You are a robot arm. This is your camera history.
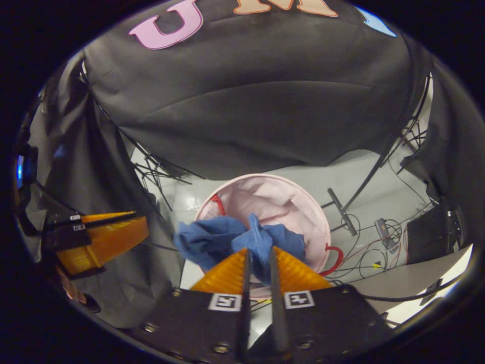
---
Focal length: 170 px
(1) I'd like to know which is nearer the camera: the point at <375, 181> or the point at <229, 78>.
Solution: the point at <229, 78>
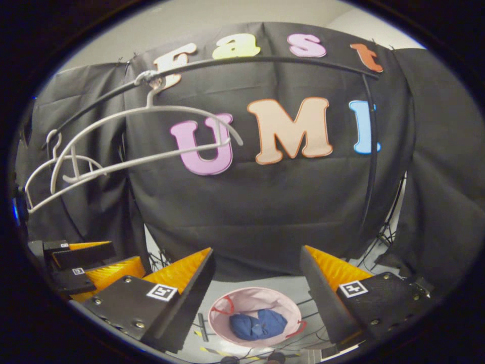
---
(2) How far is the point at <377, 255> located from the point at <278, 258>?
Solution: 110.7 centimeters
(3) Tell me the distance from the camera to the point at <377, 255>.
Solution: 101.4 centimeters
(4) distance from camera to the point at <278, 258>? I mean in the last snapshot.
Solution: 95.4 centimeters
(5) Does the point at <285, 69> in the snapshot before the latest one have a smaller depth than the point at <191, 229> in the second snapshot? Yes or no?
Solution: yes
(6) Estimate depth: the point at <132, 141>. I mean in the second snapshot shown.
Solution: 69.1 centimeters
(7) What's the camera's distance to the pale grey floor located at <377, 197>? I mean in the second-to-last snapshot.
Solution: 88.6 centimeters
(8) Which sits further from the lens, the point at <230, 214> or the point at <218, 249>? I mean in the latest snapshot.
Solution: the point at <218, 249>
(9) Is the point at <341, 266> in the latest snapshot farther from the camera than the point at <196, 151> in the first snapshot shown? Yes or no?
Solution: no
